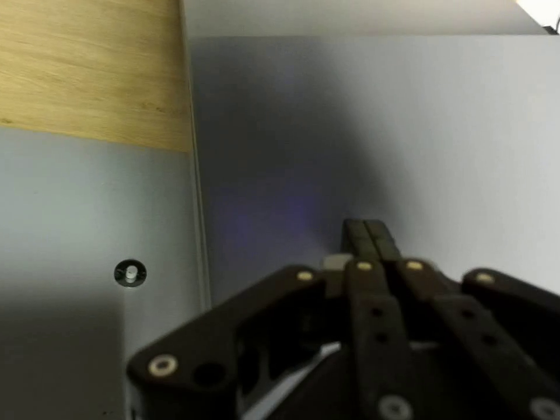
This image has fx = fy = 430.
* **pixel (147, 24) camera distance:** 0.607 m
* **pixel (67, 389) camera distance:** 0.552 m
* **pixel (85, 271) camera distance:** 0.638 m
